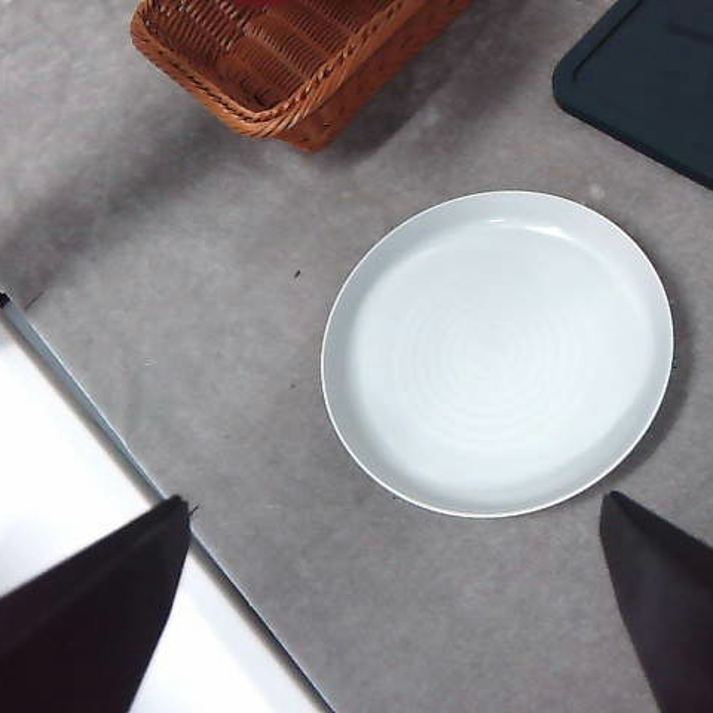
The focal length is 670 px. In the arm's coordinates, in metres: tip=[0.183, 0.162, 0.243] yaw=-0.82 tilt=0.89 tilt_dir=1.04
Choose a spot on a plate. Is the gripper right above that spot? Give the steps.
Plate: at (498, 349)
Where the gripper would land: (553, 625)
Error right in the image: about -0.013 m
Error up in the image: about 0.140 m
Image right, in the arm's axes = (cos(yaw), sin(yaw)) = (cos(-0.82), sin(-0.82)) = (0.682, -0.731)
Image up, in the arm's axes = (-sin(yaw), cos(yaw)) = (0.731, 0.682)
Move = error right * image right + error up * image up = -0.013 * (0.682, -0.731) + 0.140 * (0.731, 0.682) = (0.093, 0.105) m
Target = tip + move = (0.183, 0.162) + (0.093, 0.105) = (0.276, 0.267) m
Distance to move = sqrt(0.093^2 + 0.105^2) = 0.140 m
Lined up (within 0.02 m)? 0.140 >= 0.02, so no
